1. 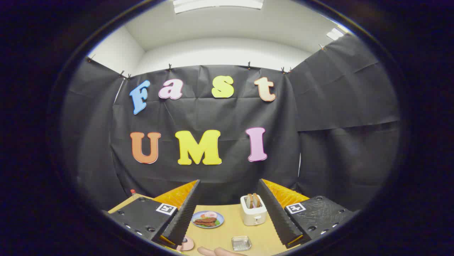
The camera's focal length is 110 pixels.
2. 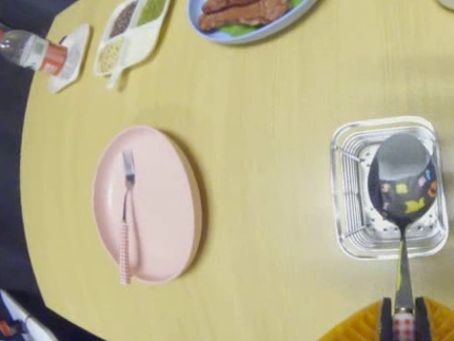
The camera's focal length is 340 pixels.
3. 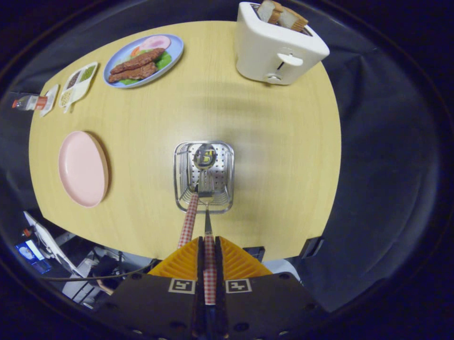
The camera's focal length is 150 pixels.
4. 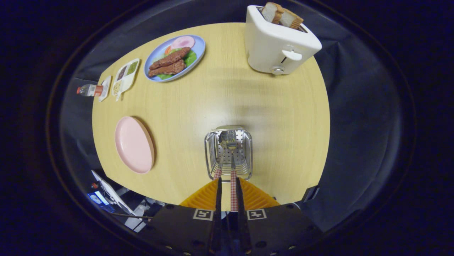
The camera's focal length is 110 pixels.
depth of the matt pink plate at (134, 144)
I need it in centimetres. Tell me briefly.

About 28.0 centimetres.

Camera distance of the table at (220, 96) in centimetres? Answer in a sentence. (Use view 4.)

Its depth is about 26.9 centimetres.

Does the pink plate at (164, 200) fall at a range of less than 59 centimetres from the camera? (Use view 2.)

yes

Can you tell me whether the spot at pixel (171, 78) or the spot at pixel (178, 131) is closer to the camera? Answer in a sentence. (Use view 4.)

I'd say the spot at pixel (171, 78).

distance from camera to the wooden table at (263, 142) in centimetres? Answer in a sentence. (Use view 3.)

It's roughly 28.5 centimetres from the lens.

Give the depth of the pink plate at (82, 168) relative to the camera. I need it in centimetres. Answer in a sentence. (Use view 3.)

The depth is 25.4 centimetres.

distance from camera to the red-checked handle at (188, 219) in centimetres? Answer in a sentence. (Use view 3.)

Its depth is about 15.4 centimetres.

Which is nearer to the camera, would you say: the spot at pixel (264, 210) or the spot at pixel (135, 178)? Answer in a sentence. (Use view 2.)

The spot at pixel (264, 210) sits closer.

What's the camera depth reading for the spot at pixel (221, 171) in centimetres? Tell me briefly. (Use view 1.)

About 80.9 centimetres.

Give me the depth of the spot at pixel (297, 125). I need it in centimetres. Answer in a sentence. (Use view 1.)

I'd estimate 83.6 centimetres.

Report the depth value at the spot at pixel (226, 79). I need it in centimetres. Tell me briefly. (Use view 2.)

Close to 41.2 centimetres.

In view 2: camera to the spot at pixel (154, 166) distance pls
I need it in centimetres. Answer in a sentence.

The camera is 45.0 centimetres from the spot at pixel (154, 166).

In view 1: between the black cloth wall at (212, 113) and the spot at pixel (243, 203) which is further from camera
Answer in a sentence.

The black cloth wall at (212, 113) is further.

